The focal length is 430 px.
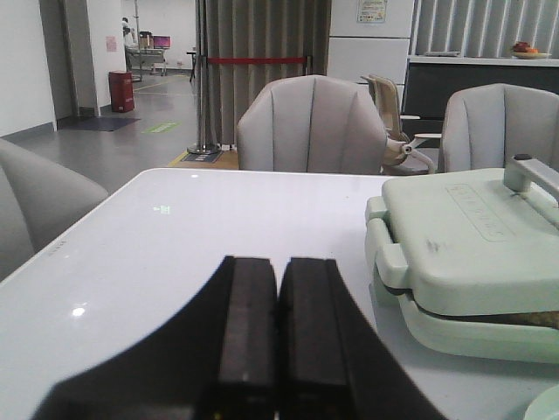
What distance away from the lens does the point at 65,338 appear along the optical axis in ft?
1.340

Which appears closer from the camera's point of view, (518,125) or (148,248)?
(148,248)

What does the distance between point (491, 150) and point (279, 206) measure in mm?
886

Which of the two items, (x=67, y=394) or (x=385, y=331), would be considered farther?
(x=385, y=331)

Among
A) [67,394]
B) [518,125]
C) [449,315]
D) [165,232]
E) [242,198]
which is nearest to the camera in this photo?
[67,394]

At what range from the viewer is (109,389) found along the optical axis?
63mm

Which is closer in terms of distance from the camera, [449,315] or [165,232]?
[449,315]

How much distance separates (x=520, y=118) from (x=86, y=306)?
52.07 inches

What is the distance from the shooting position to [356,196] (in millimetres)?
808

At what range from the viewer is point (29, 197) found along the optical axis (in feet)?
2.315

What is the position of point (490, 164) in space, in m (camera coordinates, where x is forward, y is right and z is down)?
(1.331, 0.649, -0.079)

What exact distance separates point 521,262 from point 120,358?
1.163ft

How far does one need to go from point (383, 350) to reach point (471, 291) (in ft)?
0.957

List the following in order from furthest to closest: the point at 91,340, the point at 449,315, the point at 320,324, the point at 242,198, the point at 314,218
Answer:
1. the point at 242,198
2. the point at 314,218
3. the point at 91,340
4. the point at 449,315
5. the point at 320,324

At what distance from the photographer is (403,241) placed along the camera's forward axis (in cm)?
41.5

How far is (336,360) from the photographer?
0.076 metres

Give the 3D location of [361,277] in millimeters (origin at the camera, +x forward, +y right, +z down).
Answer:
(518, 98, 105)

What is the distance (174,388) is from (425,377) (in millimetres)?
357

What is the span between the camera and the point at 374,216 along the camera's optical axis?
19.67 inches

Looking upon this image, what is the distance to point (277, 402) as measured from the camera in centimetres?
7.5

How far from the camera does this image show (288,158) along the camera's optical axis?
1480 mm

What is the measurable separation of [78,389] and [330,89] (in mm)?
1456

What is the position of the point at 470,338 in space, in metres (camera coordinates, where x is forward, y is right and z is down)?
(0.348, 0.153, 0.119)
